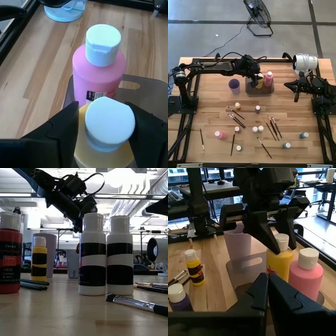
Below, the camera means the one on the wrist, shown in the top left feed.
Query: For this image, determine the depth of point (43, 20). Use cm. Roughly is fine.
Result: 38 cm
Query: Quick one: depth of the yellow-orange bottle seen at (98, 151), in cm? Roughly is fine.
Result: 9 cm
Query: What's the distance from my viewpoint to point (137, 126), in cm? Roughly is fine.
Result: 8 cm
